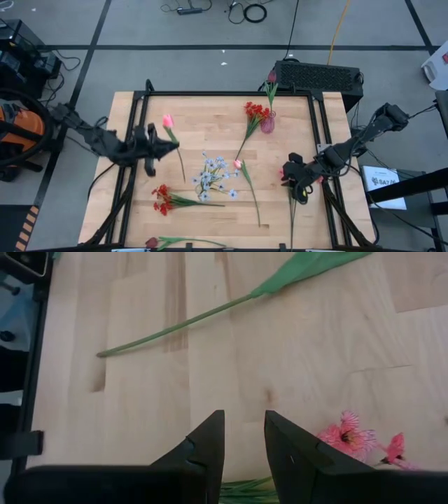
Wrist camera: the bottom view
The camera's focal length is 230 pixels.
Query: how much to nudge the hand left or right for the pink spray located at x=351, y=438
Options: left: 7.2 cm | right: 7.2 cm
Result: right: 7.2 cm
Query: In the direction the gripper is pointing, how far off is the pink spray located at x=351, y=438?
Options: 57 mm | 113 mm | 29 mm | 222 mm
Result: 29 mm
